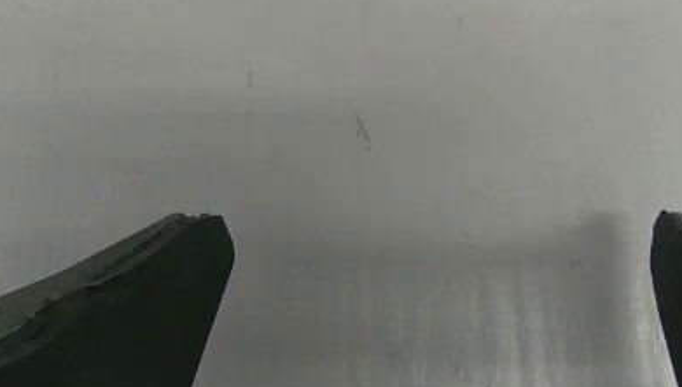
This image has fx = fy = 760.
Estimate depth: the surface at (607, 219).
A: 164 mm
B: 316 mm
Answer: A
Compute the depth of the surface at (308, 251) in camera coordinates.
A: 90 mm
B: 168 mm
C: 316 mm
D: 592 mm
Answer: B
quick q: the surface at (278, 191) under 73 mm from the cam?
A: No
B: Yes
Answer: A
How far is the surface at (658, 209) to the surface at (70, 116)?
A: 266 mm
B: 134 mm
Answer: B
